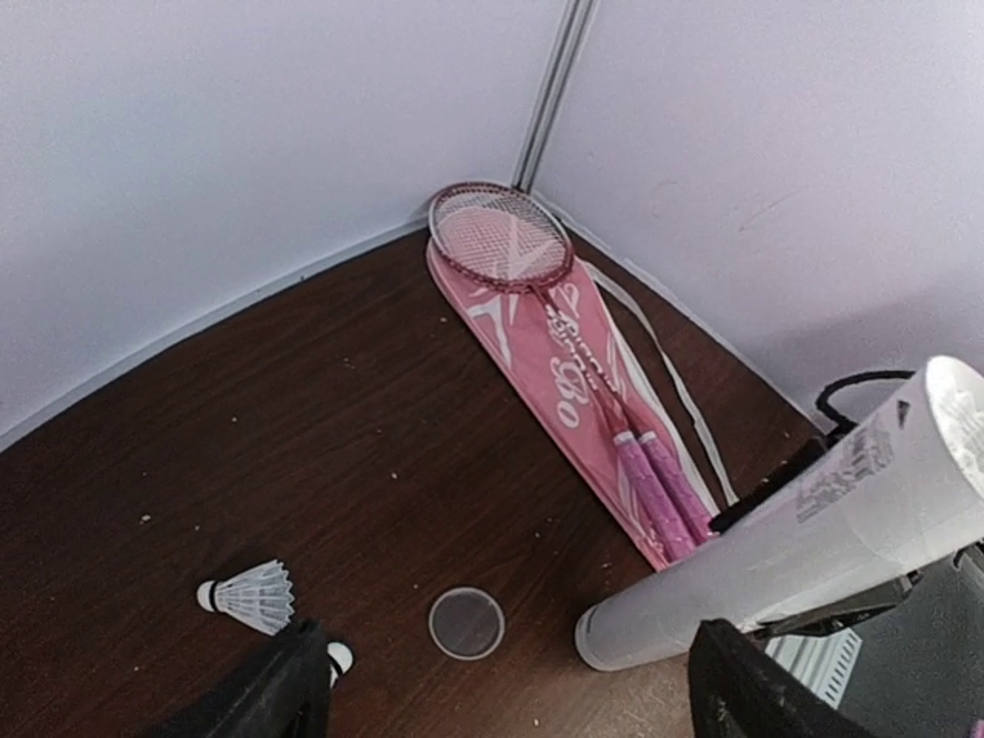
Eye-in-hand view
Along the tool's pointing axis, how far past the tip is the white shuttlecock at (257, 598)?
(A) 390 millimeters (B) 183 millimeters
(B)

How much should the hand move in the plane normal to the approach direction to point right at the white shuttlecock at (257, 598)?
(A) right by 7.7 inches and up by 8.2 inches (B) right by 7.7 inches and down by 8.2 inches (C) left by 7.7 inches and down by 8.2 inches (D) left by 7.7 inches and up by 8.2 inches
(C)

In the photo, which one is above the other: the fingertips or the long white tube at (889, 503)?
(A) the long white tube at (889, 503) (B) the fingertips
(A)

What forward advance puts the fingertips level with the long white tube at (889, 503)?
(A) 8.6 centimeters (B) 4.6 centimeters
(B)

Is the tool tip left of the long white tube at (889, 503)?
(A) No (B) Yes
(B)

